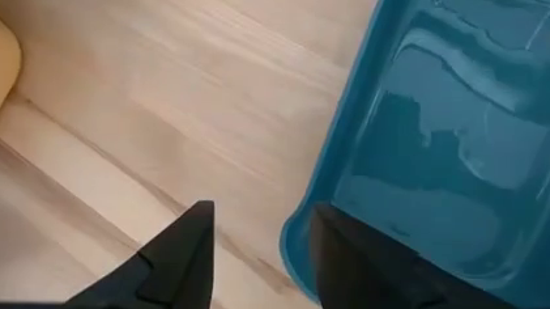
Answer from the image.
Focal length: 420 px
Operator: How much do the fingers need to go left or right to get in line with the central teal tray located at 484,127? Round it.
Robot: 14cm right.
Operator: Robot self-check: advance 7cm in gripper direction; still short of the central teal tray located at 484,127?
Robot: Yes.
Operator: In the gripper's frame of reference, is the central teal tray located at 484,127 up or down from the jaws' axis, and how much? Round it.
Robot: 2cm down.
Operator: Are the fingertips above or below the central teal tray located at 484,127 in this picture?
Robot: Below.
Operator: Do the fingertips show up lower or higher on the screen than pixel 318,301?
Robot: Higher.
